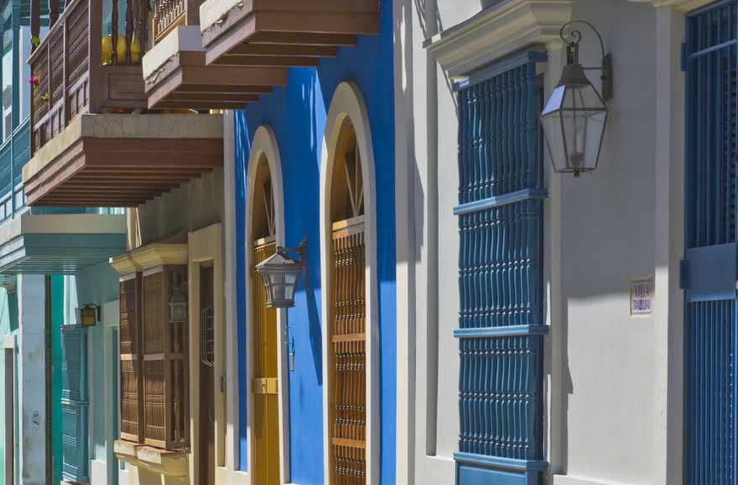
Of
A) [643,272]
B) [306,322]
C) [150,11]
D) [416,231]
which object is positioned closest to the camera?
[643,272]

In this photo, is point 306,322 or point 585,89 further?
point 306,322

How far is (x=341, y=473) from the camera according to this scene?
1209cm

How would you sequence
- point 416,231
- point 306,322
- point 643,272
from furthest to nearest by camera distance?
point 306,322, point 416,231, point 643,272

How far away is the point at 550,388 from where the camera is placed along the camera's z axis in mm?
8666

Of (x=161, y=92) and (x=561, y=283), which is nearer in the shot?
(x=561, y=283)

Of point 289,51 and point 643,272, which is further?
point 289,51

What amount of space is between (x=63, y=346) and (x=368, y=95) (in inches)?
481

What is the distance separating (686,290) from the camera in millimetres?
7352

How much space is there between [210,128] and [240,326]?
5.85 feet

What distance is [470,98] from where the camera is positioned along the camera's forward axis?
31.5ft

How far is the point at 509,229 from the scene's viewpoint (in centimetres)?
907

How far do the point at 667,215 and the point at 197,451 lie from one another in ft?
31.8

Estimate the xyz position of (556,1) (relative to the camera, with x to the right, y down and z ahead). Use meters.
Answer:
(0.84, -1.07, 8.47)

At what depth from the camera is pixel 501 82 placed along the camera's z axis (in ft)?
30.2

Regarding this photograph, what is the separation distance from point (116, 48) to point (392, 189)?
4.85m

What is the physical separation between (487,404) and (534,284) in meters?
0.87

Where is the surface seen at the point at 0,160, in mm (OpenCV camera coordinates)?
(-5527, -1234, 28379)

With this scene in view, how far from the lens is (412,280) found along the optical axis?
34.6 ft

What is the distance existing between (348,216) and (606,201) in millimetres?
4263

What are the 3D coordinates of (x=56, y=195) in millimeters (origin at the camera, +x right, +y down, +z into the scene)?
(-2979, -447, 18067)

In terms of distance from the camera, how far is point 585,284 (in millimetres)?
8330

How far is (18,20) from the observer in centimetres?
2674
